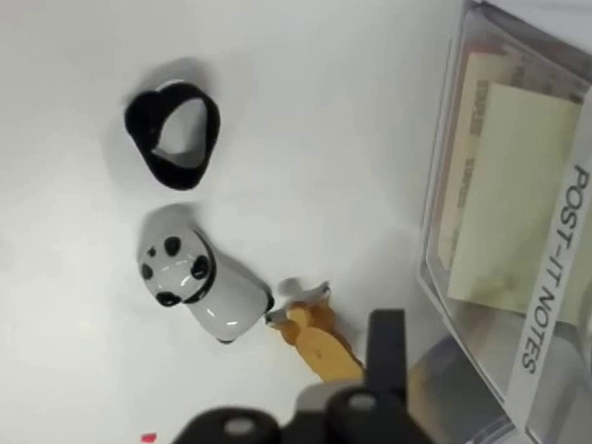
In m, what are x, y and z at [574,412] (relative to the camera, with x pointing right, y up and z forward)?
(0.072, -0.050, 0.195)

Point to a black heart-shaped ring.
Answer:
(172,136)

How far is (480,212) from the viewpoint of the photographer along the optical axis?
24.1cm

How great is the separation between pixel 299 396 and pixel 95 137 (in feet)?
0.418

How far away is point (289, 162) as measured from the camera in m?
0.282

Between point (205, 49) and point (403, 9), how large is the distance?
0.067 metres

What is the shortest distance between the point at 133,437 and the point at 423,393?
120mm

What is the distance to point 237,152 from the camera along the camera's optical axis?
10.84 inches

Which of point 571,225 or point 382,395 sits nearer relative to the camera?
point 382,395

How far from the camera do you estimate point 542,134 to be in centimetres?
20.3

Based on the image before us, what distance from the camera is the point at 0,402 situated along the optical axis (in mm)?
303

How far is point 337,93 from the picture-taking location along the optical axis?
273mm

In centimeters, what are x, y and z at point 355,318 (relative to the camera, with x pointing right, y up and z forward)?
(2.5, -4.0, 32.2)

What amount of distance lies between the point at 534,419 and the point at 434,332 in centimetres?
12.6

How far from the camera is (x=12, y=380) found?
298 millimetres

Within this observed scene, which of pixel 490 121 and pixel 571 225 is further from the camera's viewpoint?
pixel 490 121

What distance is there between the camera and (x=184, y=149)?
0.263 metres

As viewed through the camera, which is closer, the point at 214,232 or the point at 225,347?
the point at 214,232
